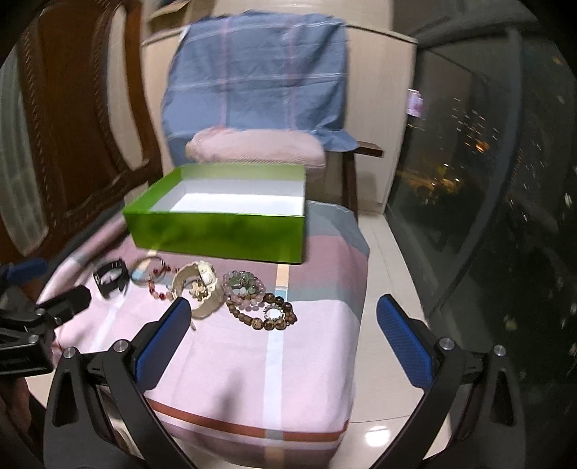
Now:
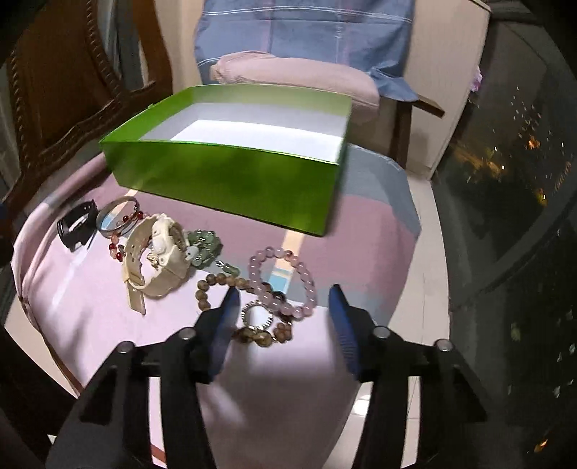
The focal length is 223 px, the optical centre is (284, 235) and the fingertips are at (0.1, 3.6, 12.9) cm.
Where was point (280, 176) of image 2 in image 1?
[265, 230]
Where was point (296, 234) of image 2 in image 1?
[284, 265]
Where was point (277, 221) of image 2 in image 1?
[270, 259]
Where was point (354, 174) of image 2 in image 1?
[315, 221]
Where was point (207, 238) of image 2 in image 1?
[227, 275]
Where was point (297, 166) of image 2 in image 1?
[275, 221]
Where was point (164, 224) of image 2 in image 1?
[207, 265]
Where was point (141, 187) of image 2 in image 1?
[159, 248]
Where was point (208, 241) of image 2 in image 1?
[230, 276]
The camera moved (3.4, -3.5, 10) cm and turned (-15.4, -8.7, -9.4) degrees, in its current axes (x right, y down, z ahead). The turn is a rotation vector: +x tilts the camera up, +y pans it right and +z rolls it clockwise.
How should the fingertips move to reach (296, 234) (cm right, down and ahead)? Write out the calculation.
In image 1: (284, 265)
Lens distortion: small
Corrected for the turn = (284, 265) rotated by (15.4, 8.7, 9.4) degrees = (318, 207)
Shift in y = 207 - 234 = -27 px
Pixels from centre = 207 - 235 = -28 px
Depth = (focal length × move down - pixels from centre × move ahead) / shift = (223 × (-3.5) - (-28) × 10) / (-27) = (-780.5 - (-280)) / (-27) = -500.5 / (-27) = 18.5 cm
Right of the camera = (x - centre x) × depth / focal length = (296 - 284) × 18.5 / 223 = 1.0 cm
Down from the camera = (y - centre y) × depth / focal length = (234 - 235) × 18.5 / 223 = -0.1 cm
Offset = (right, down, depth) - fingertips = (1.0, -0.1, 18.5) - (0.1, 3.6, 12.9) = (0.9, -3.7, 5.6) cm
If I closed now, would that point be between the fingertips? no
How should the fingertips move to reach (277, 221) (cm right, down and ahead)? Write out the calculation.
In image 1: (270, 259)
Lens distortion: small
Corrected for the turn = (270, 259) rotated by (15.4, 8.7, 9.4) degrees = (305, 199)
Shift in x = 305 - 277 = 28 px
Pixels from centre = 305 - 284 = 21 px
Depth = (focal length × move right - pixels from centre × move ahead) / shift = (223 × 3.4 - 21 × 10) / 28 = (758.2 - 210) / 28 = 548.2 / 28 = 19.6 cm
Right of the camera = (x - centre x) × depth / focal length = (277 - 284) × 19.6 / 223 = -0.6 cm
Down from the camera = (y - centre y) × depth / focal length = (221 - 235) × 19.6 / 223 = -1.2 cm
Offset = (right, down, depth) - fingertips = (-0.6, -1.2, 19.6) - (0.1, 3.6, 12.9) = (-0.7, -4.8, 6.7) cm
If I closed now, would that point be between the fingertips? no
